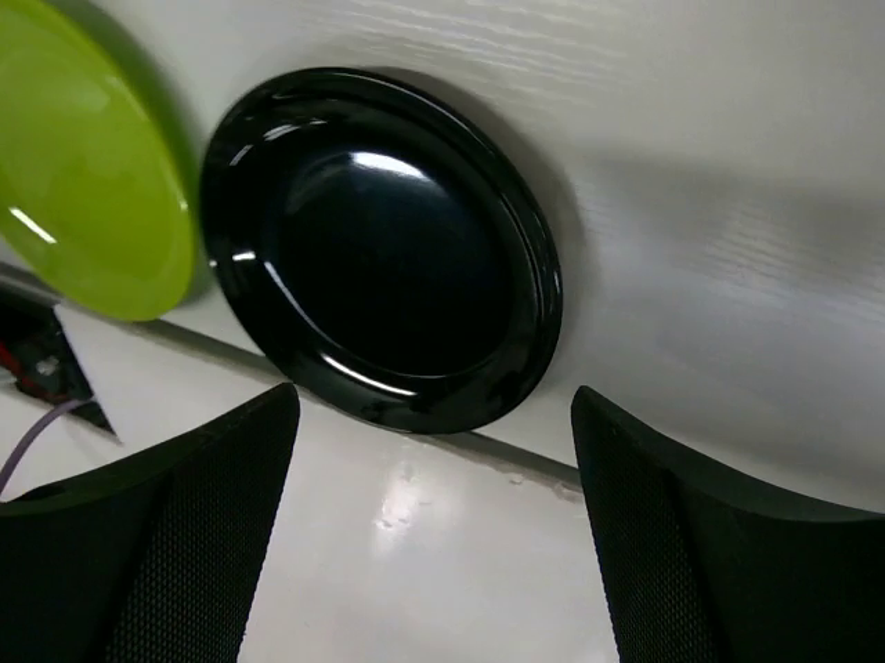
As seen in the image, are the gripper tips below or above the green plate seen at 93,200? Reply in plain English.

The gripper tips appear below the green plate seen at 93,200 in the image.

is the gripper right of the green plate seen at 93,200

yes

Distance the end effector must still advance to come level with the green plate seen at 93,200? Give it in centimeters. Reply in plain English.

For the fingertips to be even with the green plate seen at 93,200, the arm must advance 13.1 cm.

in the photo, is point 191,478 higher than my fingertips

No.

